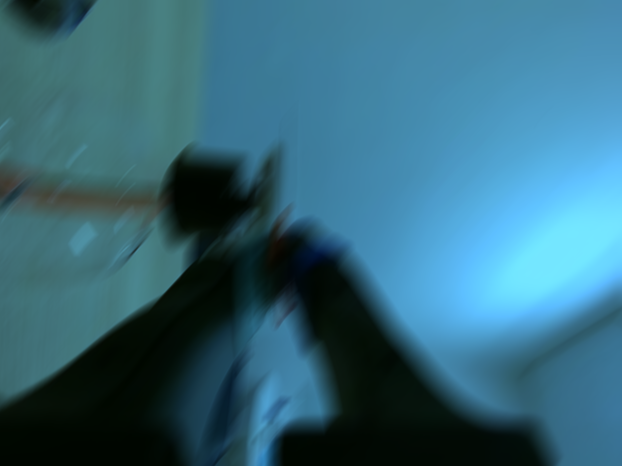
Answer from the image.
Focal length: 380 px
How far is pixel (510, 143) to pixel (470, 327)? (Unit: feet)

4.6 ft

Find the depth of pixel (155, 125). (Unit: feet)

1.3 ft

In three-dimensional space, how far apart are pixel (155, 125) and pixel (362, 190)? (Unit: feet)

3.7 ft

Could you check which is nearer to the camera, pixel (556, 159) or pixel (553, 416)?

pixel (556, 159)

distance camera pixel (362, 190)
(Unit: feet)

4.8 ft

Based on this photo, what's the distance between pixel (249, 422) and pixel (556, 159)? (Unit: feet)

6.9 ft

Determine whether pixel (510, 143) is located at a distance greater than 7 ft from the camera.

no

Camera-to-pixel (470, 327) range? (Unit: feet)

7.6 ft

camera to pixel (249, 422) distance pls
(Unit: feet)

7.4 ft

